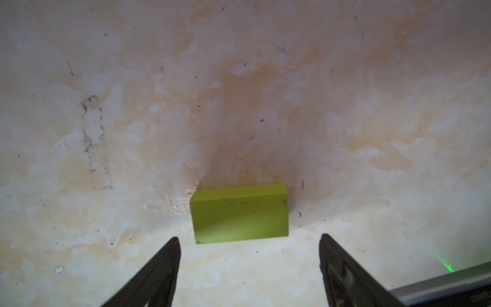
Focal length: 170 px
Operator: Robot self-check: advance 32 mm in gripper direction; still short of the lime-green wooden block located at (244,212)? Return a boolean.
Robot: false
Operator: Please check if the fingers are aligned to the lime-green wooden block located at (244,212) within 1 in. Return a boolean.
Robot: true
